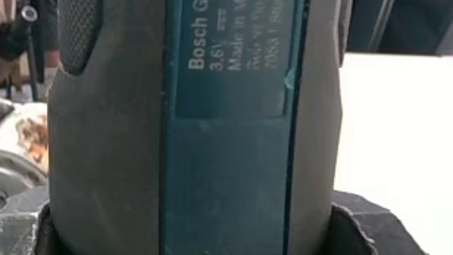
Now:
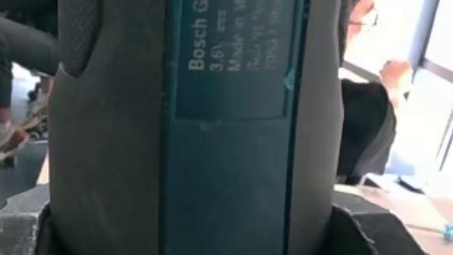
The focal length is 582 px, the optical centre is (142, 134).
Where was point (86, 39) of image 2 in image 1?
on the gripper
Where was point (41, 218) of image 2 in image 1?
on the gripper
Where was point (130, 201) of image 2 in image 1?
on the gripper
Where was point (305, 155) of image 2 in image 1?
on the gripper
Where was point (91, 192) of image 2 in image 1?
on the gripper
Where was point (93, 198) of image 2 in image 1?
on the gripper
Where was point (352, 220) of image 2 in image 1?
on the gripper
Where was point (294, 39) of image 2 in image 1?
on the gripper
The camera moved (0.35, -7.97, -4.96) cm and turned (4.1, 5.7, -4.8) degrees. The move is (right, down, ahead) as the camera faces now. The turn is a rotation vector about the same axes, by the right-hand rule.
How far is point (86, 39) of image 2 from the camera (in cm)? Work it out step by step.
In image 1: it moves with the camera, so can't triangulate
Depth ≈ 6.6 cm
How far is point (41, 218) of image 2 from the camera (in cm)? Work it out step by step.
In image 1: it moves with the camera, so can't triangulate
Depth ≈ 8.0 cm
